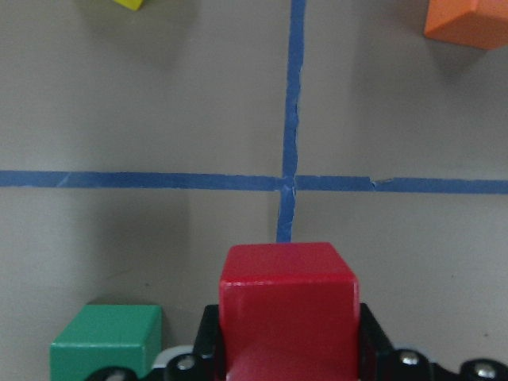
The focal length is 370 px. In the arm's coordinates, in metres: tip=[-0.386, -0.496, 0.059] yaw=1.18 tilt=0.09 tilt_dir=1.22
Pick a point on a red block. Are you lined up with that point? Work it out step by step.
Red block: pixel (290, 305)
Going straight down, the gripper lands at: (284, 323)
Offset right in the picture ≈ -0.002 m
Offset up in the picture ≈ 0.022 m
Picture right, in the arm's axes = (cos(yaw), sin(yaw)) = (cos(1.18), sin(1.18)) = (0.381, 0.925)
Picture up, in the arm's axes = (-sin(yaw), cos(yaw)) = (-0.925, 0.381)
Move = offset right · picture right + offset up · picture up = -0.002 · (0.381, 0.925) + 0.022 · (-0.925, 0.381) = (-0.021, 0.007) m
Goal = tip + move = (-0.386, -0.496) + (-0.021, 0.007) = (-0.407, -0.489) m
Distance to move = √((-0.021)² + 0.007²) = 0.022 m
Lined up (within 0.02 m)? 0.022 ≥ 0.02, so no
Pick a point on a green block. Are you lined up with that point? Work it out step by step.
Green block: pixel (106, 335)
Going straight down, the gripper lands at: (284, 323)
Offset right in the picture ≈ -0.090 m
Offset up in the picture ≈ -0.022 m
Picture right, in the arm's axes = (cos(yaw), sin(yaw)) = (cos(1.18), sin(1.18)) = (0.381, 0.925)
Picture up, in the arm's axes = (-sin(yaw), cos(yaw)) = (-0.925, 0.381)
Move = offset right · picture right + offset up · picture up = -0.090 · (0.381, 0.925) + (-0.022) · (-0.925, 0.381) = (-0.014, -0.092) m
Goal = tip + move = (-0.386, -0.496) + (-0.014, -0.092) = (-0.400, -0.588) m
Distance to move = √((-0.014)² + (-0.092)²) = 0.093 m
Lined up (within 0.02 m)? 0.093 ≥ 0.02, so no
